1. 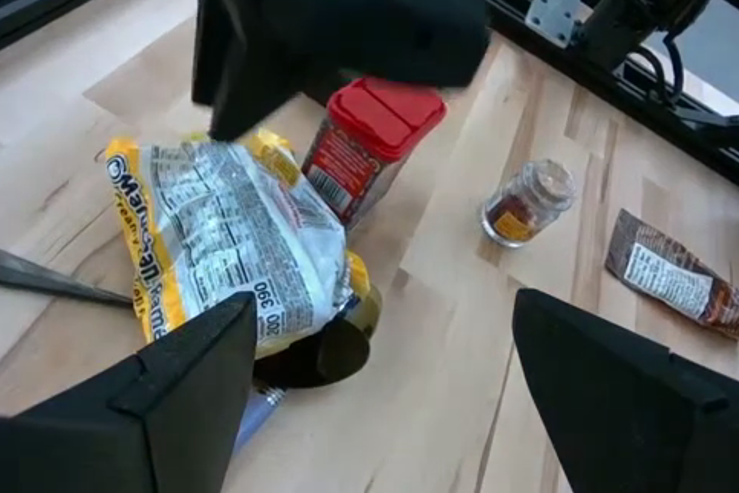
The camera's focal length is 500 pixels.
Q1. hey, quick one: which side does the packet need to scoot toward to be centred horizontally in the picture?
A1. left

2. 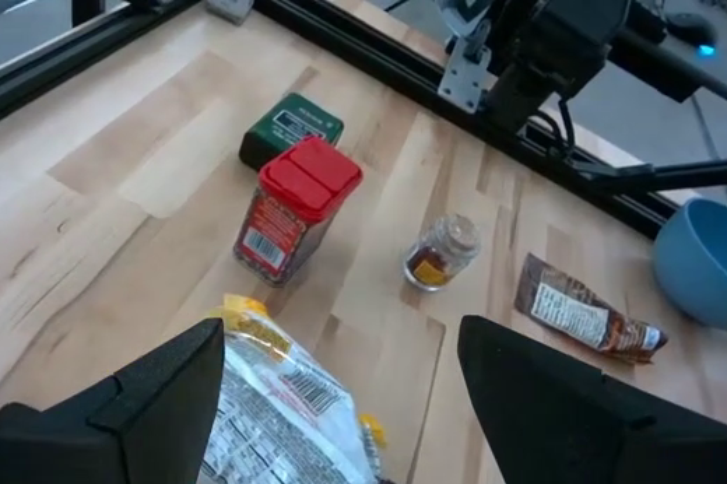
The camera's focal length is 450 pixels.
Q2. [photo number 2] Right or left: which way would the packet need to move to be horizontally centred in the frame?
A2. left

